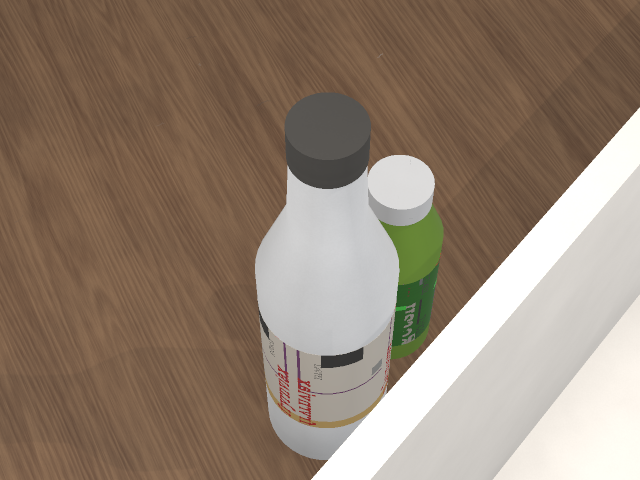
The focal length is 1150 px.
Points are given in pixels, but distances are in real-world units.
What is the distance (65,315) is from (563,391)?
268mm

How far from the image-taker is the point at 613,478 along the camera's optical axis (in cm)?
56.7

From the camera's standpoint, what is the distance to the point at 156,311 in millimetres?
622

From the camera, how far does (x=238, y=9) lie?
744 mm

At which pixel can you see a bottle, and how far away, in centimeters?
(326,282), 44.5 centimeters

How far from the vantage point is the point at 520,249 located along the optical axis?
0.383 meters

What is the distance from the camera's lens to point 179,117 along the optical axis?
695 mm

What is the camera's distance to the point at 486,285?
1.232 ft

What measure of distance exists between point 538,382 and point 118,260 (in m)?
0.254

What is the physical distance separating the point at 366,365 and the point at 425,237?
2.66 inches

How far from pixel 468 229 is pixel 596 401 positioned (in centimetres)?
12.3

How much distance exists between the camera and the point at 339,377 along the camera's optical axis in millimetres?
498

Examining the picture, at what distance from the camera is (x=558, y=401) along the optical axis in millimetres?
590

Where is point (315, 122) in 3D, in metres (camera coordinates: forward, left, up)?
(0.399, 0.002, 0.041)

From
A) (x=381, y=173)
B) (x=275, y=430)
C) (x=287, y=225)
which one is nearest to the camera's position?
(x=287, y=225)

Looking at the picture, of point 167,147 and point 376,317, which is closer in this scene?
point 376,317

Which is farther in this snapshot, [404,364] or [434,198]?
[434,198]

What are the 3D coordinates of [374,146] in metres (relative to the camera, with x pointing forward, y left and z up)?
(0.683, -0.032, 0.056)
